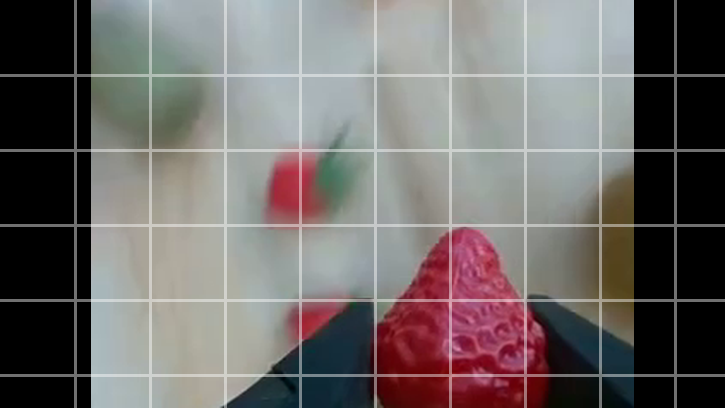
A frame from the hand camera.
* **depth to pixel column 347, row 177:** 27.2 centimeters
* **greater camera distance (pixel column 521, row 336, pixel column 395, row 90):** pixel column 395, row 90
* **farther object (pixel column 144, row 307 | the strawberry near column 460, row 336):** pixel column 144, row 307
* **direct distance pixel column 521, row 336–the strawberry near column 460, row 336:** 1.1 centimeters
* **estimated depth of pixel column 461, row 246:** 9.8 centimeters
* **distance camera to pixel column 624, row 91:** 27.0 centimeters
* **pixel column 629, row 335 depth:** 25.4 centimeters
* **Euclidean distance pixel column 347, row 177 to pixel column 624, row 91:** 14.4 centimeters
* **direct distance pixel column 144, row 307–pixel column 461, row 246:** 21.4 centimeters
